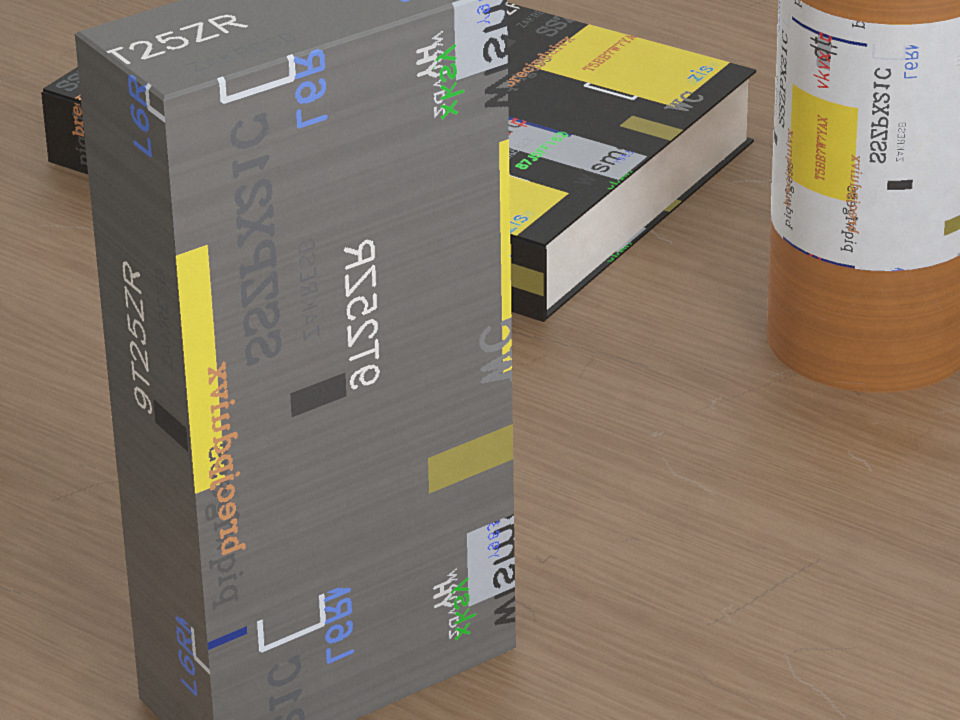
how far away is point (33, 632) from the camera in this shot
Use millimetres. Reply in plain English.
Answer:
Somewhere near 794 millimetres.
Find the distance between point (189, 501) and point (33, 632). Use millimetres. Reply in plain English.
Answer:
Best guess: 110 millimetres.
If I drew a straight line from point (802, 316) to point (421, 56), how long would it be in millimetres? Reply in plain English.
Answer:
Straight line: 230 millimetres.
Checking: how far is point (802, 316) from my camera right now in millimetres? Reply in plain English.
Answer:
Close to 878 millimetres.
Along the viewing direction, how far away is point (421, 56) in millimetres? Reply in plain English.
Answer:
Close to 680 millimetres.
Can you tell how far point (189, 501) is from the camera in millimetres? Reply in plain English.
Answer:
About 702 millimetres.
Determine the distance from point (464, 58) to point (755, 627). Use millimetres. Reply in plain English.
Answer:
That's roughly 184 millimetres.
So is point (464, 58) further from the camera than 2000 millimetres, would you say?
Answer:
No.
